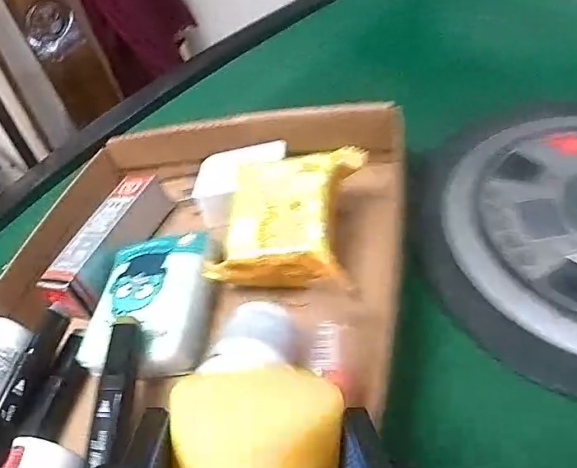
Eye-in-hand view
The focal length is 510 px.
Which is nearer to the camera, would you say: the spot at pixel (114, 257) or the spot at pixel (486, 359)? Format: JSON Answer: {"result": "spot at pixel (486, 359)"}
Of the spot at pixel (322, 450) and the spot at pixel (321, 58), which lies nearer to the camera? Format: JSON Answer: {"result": "spot at pixel (322, 450)"}
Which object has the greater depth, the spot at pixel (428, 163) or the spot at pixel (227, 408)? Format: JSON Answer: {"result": "spot at pixel (428, 163)"}
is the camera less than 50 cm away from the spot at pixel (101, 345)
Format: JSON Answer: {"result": true}
